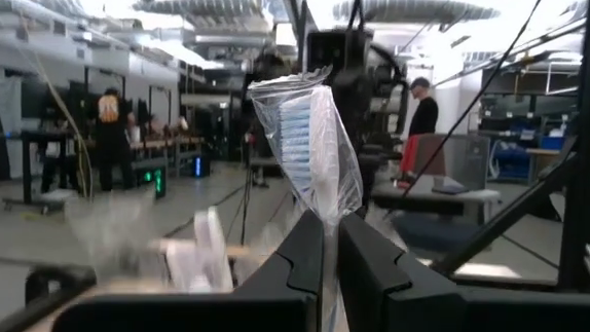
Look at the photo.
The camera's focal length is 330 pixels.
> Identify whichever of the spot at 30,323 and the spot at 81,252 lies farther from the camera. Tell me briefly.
The spot at 81,252, by depth.
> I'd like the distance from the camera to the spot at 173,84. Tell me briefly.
Approximately 17.3 feet.
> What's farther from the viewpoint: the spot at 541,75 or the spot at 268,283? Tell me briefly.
The spot at 541,75 is more distant.
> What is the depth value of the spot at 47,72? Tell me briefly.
About 15.4 feet.
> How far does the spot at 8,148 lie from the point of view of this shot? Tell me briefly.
That's 15.5 feet.
